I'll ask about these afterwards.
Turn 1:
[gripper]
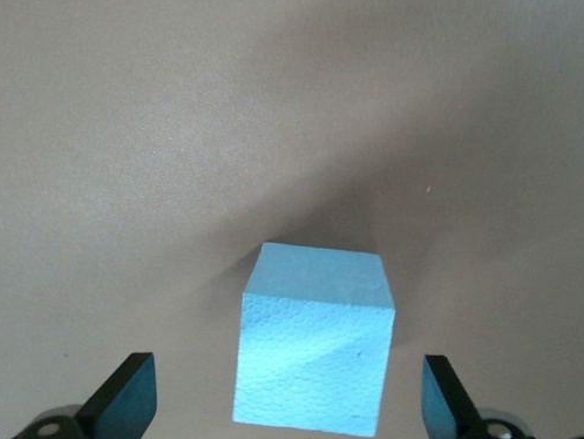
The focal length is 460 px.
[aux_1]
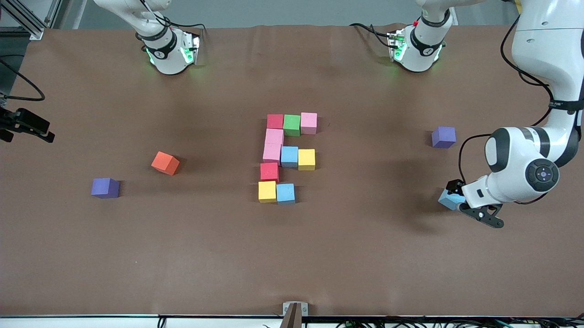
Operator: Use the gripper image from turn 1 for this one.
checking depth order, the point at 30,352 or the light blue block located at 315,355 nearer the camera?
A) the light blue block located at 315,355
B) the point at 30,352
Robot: A
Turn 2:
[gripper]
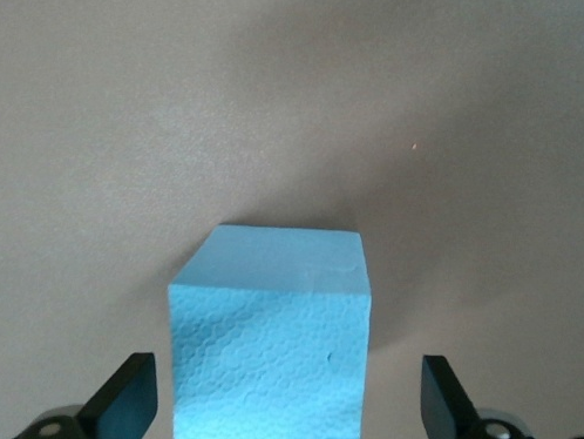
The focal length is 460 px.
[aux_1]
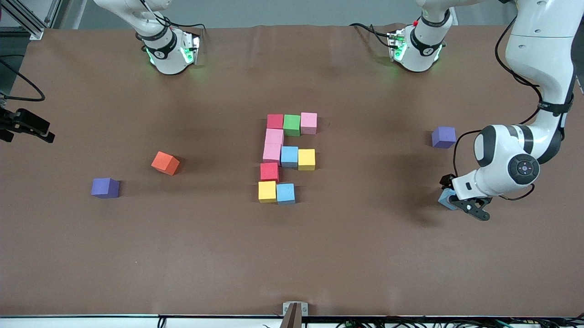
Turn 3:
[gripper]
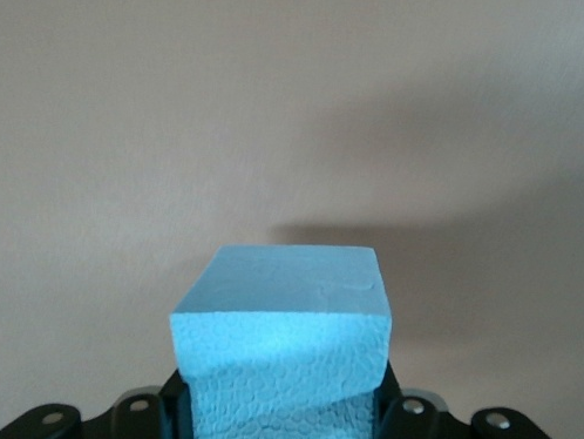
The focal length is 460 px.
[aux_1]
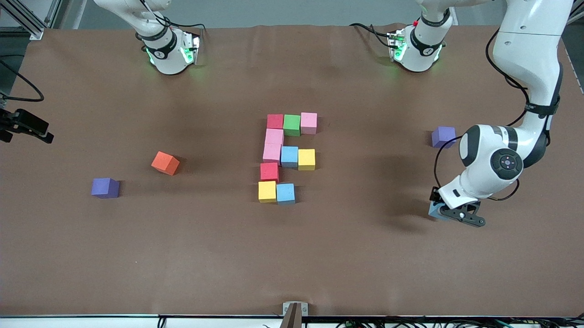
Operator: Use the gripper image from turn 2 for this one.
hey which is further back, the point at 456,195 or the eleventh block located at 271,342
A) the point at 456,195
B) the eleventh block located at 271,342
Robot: A
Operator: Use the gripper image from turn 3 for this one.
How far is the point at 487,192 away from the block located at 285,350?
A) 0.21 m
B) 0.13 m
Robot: B
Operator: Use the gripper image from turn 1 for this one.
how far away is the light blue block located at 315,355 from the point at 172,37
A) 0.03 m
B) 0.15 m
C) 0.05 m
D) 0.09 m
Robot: B
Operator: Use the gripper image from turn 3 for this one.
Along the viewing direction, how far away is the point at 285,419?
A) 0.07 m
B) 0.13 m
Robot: B
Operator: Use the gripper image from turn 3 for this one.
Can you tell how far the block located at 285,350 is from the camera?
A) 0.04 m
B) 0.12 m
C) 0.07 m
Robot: B
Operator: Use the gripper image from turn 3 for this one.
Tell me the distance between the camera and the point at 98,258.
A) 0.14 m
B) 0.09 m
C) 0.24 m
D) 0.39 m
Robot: C
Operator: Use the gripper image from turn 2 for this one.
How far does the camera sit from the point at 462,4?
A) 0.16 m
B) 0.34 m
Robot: A
